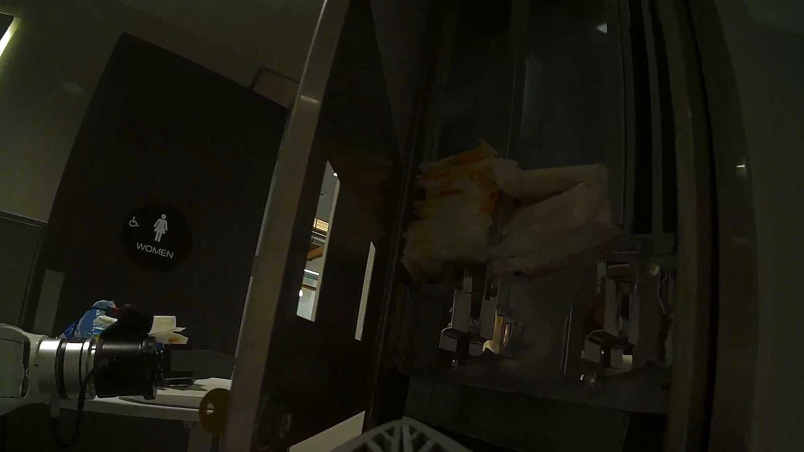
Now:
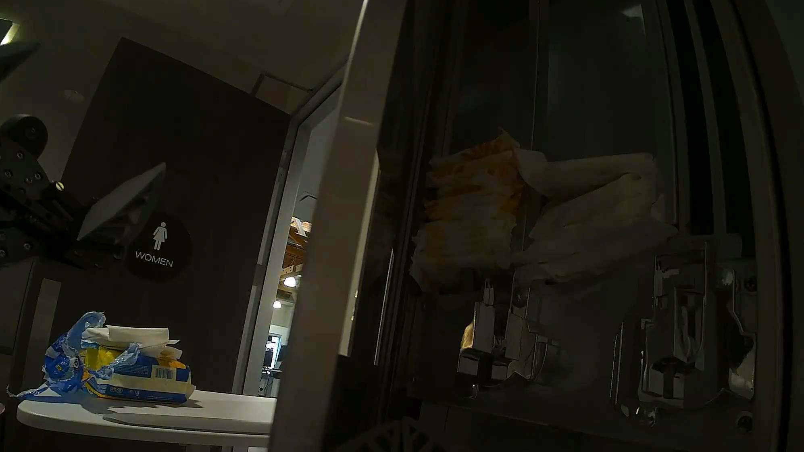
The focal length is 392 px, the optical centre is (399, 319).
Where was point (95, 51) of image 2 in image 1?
[96, 45]
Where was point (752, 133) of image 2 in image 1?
[684, 148]
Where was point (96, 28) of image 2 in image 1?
[96, 22]
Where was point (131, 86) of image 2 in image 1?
[132, 80]
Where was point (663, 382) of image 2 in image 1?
[599, 353]
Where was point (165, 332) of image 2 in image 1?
[172, 319]
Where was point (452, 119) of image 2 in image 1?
[440, 126]
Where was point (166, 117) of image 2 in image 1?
[166, 111]
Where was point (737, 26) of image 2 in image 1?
[683, 51]
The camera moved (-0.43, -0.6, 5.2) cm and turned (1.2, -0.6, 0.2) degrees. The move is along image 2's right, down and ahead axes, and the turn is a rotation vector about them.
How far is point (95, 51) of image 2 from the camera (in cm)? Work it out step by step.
Match in image 1: (96, 45)
Lens distortion: too large to triangulate
Depth ≈ 143.5 cm
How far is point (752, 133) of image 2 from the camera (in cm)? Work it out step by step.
Match in image 1: (684, 148)
Lens distortion: too large to triangulate
Depth ≈ 16.8 cm
